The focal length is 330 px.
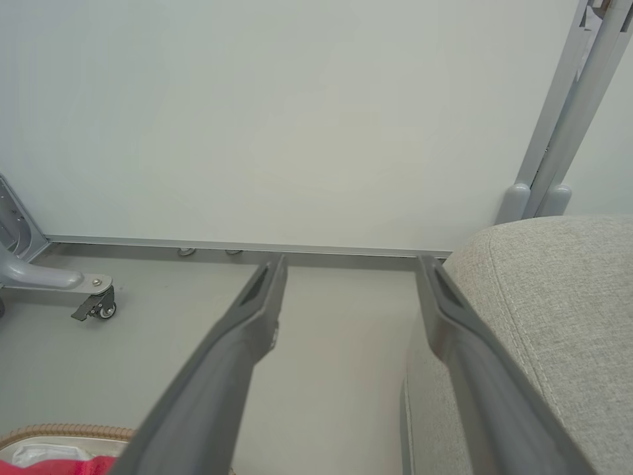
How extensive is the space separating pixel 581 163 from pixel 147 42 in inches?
26.19

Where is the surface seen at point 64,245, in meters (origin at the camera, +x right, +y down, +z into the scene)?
(-0.604, 0.020, 0.801)

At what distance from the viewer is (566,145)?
457mm

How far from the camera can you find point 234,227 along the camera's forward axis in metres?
0.637

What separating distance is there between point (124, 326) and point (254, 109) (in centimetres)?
45.9

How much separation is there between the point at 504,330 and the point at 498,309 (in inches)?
0.71

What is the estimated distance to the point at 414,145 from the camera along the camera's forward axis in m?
0.491

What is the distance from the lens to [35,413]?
0.499 meters

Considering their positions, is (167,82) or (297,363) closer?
(167,82)

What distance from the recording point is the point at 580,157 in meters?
0.464

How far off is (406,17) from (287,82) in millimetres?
177

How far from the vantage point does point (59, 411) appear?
1.637ft

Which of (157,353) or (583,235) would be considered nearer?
(583,235)

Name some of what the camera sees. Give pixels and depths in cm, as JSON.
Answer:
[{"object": "small caster", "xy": [93, 301], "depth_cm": 59.8}]

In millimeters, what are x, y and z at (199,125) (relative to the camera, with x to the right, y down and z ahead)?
(-181, -175, 512)

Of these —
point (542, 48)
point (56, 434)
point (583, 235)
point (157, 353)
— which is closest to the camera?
point (583, 235)

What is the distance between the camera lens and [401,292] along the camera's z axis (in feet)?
2.080

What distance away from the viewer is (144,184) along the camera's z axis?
0.597 meters
